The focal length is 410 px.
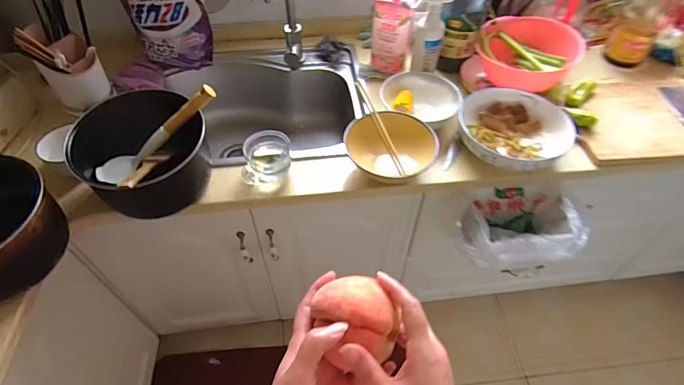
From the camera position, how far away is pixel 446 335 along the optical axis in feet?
4.301

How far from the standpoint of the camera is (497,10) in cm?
100.3

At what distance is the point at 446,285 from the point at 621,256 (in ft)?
1.695

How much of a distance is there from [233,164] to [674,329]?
59.89 inches

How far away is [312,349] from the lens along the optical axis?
33.6cm

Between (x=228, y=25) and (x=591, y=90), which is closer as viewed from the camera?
(x=591, y=90)

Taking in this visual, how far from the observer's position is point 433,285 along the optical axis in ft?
4.157

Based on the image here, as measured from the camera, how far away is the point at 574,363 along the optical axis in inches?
57.13

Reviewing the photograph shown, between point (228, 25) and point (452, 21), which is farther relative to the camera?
point (228, 25)

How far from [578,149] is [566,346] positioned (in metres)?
0.983

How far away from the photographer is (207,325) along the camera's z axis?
50.27 inches

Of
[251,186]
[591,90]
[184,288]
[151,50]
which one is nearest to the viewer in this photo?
[251,186]

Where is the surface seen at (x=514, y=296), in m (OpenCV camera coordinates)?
(0.625, 0.376, 1.488)

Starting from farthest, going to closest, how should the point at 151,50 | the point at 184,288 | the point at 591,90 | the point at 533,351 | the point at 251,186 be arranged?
the point at 533,351, the point at 184,288, the point at 151,50, the point at 591,90, the point at 251,186

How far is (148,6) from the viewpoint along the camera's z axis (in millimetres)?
939

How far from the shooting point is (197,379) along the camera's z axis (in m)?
1.322

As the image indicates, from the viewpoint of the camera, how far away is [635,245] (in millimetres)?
1180

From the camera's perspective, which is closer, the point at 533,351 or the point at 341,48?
the point at 341,48

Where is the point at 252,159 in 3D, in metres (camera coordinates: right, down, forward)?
(-0.174, -0.064, 0.798)

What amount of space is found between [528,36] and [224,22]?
72.9 cm

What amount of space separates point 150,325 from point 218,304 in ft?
0.629

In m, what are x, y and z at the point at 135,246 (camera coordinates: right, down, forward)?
(-0.495, 0.129, 0.985)

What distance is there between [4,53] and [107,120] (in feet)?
1.688
